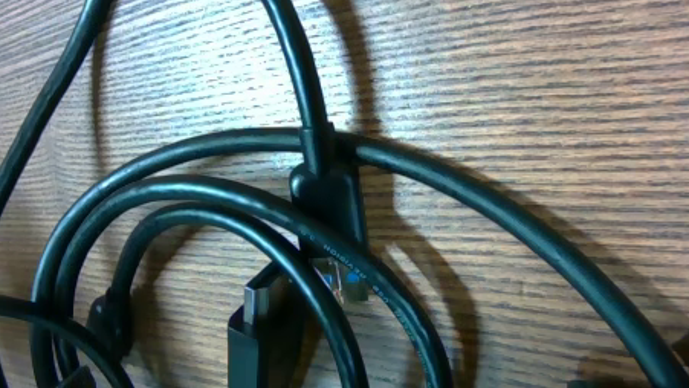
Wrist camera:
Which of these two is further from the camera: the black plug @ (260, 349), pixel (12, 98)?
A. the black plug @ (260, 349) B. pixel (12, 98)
B
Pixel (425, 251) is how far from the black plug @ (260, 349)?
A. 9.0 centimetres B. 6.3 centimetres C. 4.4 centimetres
C
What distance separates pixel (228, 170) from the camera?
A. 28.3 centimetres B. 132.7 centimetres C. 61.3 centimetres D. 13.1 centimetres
D
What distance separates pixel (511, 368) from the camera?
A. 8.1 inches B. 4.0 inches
B
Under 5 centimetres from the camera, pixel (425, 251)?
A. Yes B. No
B
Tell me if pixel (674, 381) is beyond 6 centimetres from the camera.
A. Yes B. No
A
